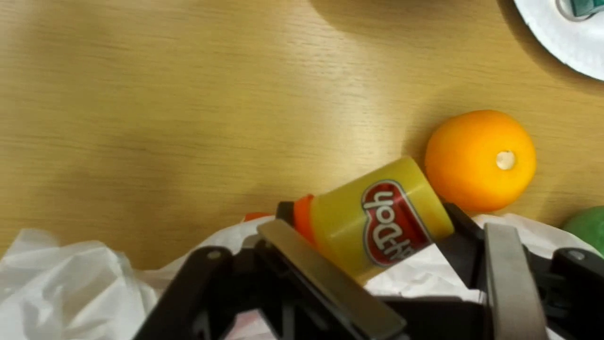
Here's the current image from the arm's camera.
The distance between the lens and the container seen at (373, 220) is 13.6 centimeters.
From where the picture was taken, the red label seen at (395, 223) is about 13.4 centimeters away.
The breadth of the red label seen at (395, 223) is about 2.1 centimeters.
